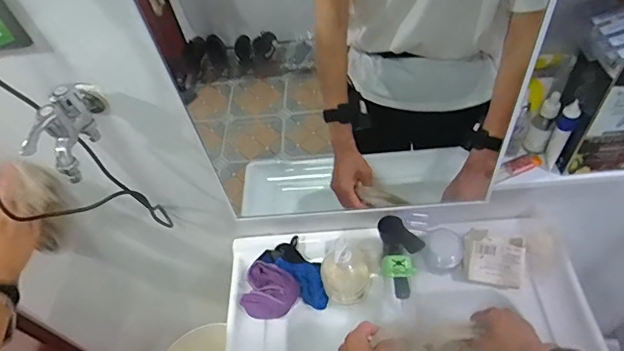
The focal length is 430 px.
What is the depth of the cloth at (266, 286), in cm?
76.5
